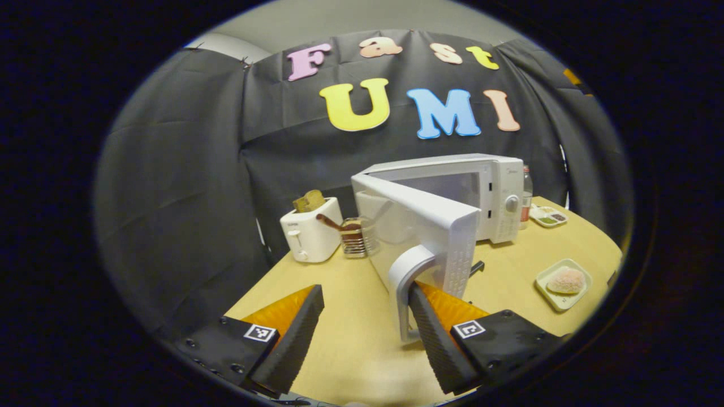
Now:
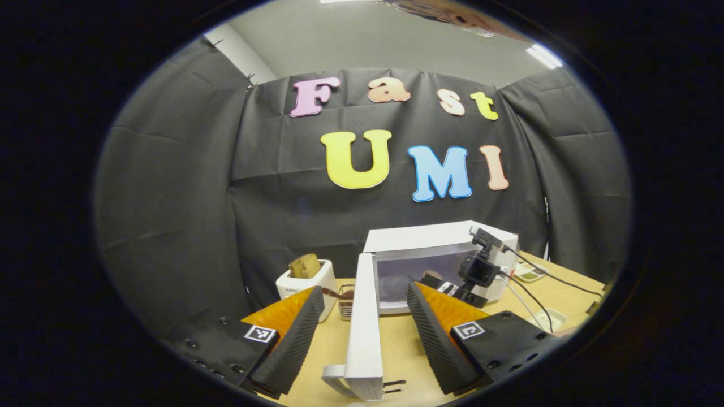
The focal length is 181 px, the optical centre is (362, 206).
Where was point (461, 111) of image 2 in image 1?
[458, 60]
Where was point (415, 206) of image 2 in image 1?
[421, 143]
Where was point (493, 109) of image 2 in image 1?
[492, 61]
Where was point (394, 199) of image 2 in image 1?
[399, 138]
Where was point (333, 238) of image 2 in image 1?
[342, 179]
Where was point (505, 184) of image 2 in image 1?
[516, 126]
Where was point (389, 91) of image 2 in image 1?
[380, 48]
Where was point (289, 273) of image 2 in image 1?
[294, 211]
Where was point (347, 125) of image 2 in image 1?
[343, 79]
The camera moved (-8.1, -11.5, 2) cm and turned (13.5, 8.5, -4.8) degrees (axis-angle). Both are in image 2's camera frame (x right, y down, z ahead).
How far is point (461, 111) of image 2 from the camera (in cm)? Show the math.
Same point in image 1: (458, 60)
Lens distortion: too large to triangulate
Depth by eye ≈ 89.6 cm
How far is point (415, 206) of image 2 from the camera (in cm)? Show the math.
Same point in image 1: (421, 143)
Lens distortion: too large to triangulate
Depth by eye ≈ 83.8 cm
